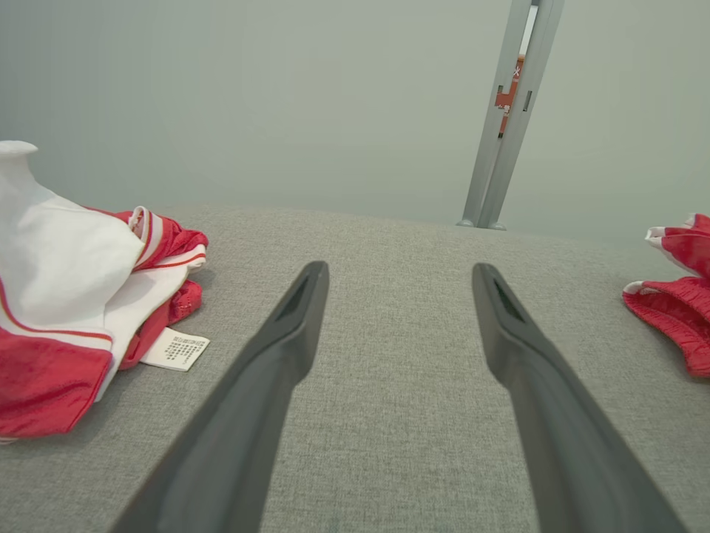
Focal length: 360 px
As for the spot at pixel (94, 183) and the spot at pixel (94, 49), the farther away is the spot at pixel (94, 183).
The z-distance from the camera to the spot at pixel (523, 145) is 25 inches.
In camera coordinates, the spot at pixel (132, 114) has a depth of 27 inches.
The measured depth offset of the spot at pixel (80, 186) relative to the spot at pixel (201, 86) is 5 inches.
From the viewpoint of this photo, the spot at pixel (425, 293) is 12 inches away.
